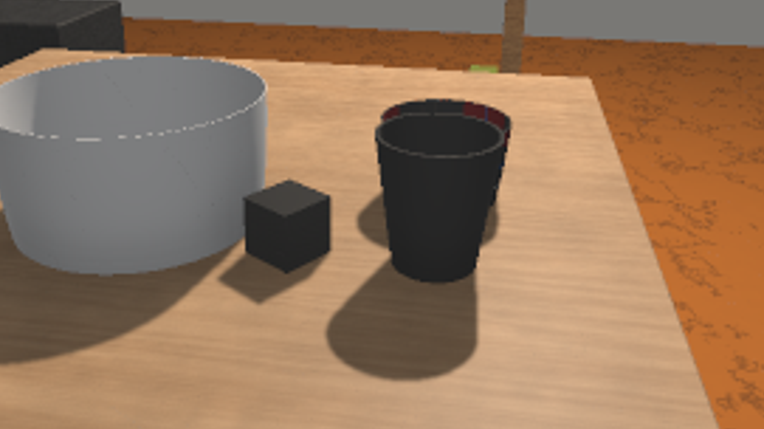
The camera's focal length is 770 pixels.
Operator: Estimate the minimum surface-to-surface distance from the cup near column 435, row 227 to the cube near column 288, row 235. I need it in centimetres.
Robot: 4 centimetres
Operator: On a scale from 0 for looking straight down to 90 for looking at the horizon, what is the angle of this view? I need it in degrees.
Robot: 64 deg
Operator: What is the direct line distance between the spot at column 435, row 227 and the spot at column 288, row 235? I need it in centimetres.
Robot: 11 centimetres
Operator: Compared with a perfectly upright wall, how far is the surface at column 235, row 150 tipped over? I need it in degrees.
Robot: 3 deg
